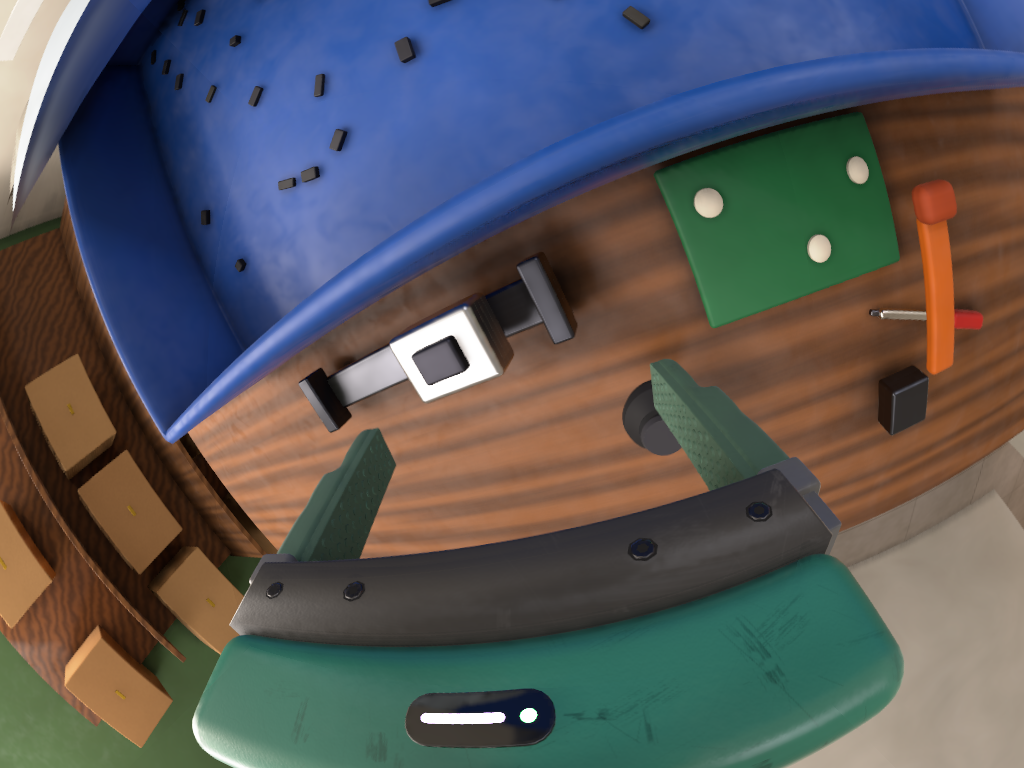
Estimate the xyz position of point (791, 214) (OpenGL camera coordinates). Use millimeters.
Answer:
(209, 127, -218)

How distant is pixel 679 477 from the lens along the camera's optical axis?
1.196ft

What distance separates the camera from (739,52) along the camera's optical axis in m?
0.173

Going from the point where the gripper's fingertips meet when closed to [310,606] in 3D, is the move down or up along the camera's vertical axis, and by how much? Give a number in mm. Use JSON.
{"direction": "down", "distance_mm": 28}

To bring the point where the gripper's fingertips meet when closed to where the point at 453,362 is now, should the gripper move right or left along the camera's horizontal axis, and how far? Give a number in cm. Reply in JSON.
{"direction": "left", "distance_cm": 4.0}

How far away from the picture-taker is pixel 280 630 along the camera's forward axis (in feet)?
0.169

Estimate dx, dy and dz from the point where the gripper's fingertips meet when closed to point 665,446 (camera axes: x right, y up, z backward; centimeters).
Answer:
(10.6, -3.0, -10.2)

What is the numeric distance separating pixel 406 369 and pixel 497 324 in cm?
7.3

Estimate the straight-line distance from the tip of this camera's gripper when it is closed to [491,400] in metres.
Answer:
0.223

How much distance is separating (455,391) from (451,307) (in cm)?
5.9

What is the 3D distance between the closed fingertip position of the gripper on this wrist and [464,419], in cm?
24.7

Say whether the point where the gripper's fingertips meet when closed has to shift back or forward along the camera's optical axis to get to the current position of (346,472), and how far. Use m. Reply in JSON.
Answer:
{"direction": "back", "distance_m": 0.027}

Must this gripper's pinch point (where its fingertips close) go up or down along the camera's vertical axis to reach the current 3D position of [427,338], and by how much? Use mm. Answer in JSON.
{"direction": "up", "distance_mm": 44}

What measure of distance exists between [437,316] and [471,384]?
0.171ft

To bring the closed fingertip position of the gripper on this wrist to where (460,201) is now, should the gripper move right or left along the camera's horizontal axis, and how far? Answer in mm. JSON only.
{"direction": "left", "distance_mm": 21}

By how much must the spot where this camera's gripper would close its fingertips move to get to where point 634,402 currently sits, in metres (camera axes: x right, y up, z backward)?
(0.086, 0.000, -0.116)

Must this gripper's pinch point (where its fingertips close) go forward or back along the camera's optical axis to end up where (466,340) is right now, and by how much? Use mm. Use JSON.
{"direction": "forward", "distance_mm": 99}

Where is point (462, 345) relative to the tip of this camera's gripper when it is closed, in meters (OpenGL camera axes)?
(-0.034, 0.039, -0.101)

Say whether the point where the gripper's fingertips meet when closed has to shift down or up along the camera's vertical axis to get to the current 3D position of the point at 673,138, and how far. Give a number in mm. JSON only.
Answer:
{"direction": "up", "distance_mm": 99}

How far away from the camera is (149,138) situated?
0.947 ft
